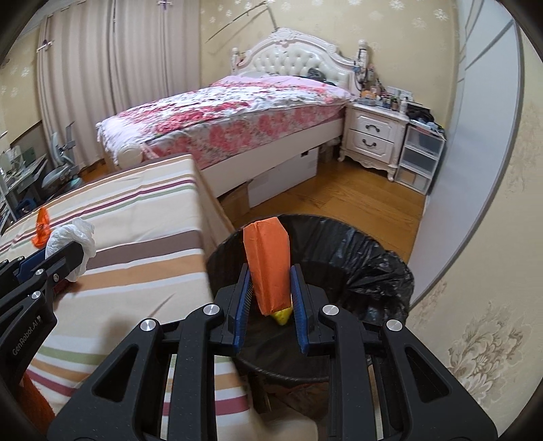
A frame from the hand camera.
**Question:** From this vantage point, how far off is the surface at [415, 231]?
**Answer:** 108.8 centimeters.

**Question:** What's the front-to-back distance from the upright orange packet @ [266, 265] to the surface at [315, 112], relative to the camera?
**Answer:** 110.7 centimeters.

**Question:** What's the range from the camera to the surface at [265, 192]?
**Answer:** 128.7 centimeters.

